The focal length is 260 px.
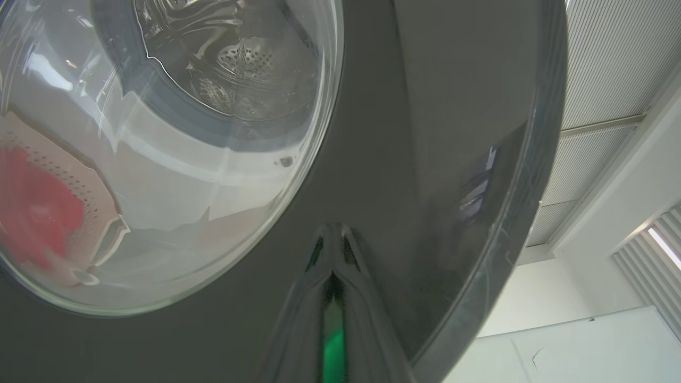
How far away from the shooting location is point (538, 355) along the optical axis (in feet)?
3.99

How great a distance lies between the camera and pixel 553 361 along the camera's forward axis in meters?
1.19

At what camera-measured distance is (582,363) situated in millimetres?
1157

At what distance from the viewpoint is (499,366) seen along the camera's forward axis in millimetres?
1228

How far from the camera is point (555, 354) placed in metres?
1.20
